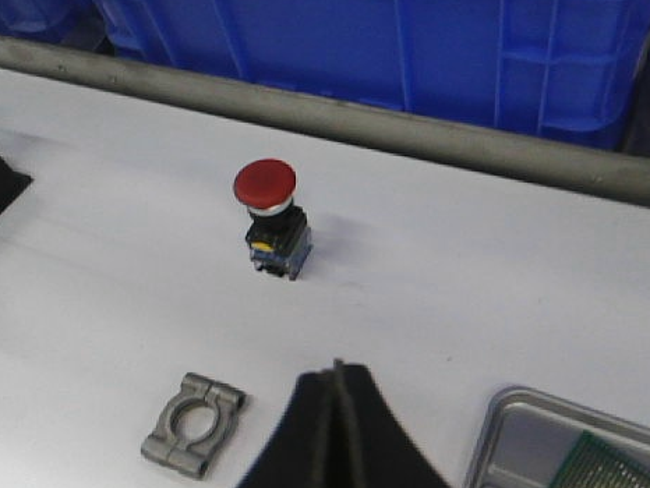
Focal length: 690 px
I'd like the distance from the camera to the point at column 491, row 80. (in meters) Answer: Around 0.443 m
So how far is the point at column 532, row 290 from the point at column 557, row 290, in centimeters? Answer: Around 1.5 cm
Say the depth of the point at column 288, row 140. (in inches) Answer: Around 21.4 in
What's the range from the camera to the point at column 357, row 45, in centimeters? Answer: Around 46.3 cm
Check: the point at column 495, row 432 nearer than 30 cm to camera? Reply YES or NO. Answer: NO
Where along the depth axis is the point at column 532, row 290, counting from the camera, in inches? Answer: Around 16.9 in
